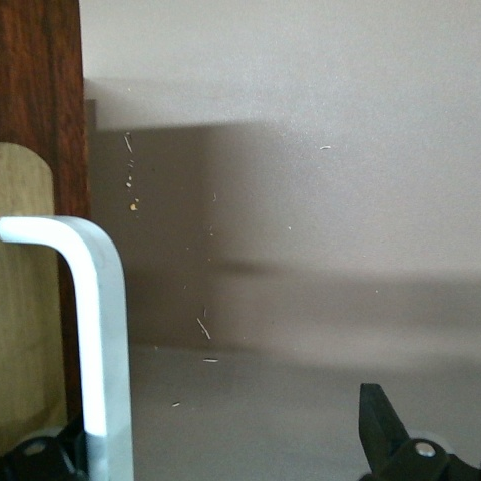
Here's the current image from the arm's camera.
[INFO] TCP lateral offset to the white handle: 4.0cm left
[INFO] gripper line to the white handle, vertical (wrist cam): 6.5cm up
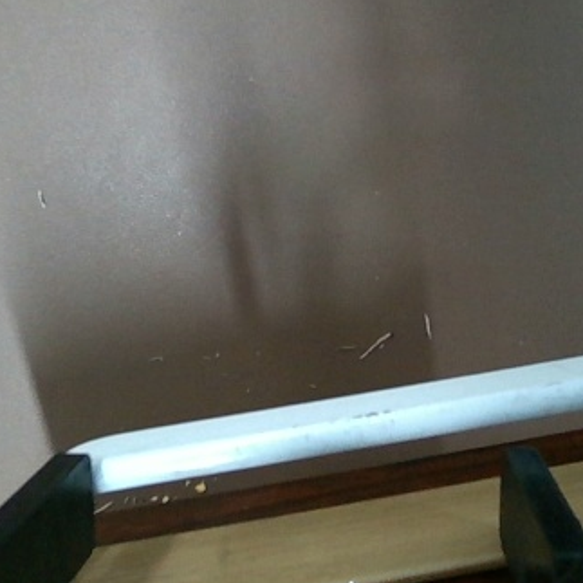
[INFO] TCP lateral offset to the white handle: 2.2cm right
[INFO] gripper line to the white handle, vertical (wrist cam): 1.6cm up
